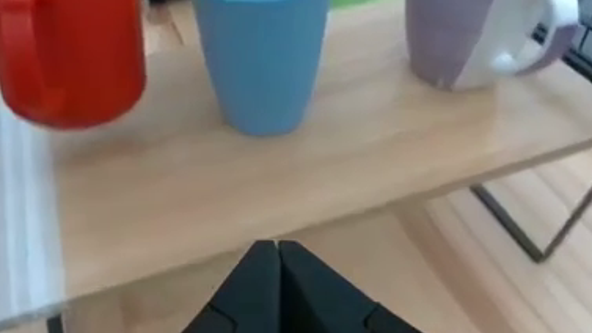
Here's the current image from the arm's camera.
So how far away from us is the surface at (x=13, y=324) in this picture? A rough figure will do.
Approx. 23 centimetres

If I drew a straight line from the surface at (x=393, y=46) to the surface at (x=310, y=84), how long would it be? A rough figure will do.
Approx. 12 centimetres

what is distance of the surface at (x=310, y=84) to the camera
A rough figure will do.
Approx. 30 centimetres

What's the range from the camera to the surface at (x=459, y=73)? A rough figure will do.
Approx. 34 centimetres

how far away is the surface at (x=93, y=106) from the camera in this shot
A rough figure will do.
Approx. 27 centimetres

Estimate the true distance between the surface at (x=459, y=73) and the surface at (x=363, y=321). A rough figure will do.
Approx. 29 centimetres

